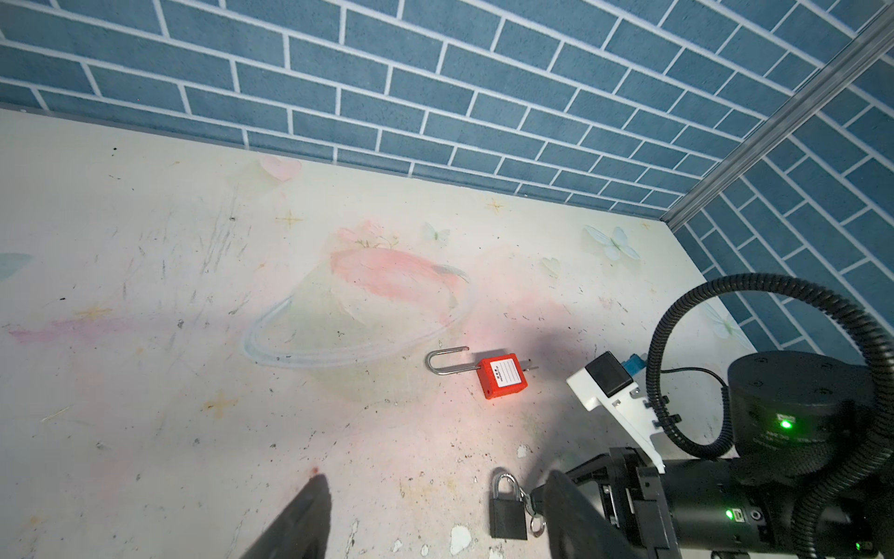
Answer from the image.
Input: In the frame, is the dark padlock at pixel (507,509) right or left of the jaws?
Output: Right.
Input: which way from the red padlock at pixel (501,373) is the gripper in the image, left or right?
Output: Left.
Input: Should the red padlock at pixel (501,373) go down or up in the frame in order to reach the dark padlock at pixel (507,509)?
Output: Down.
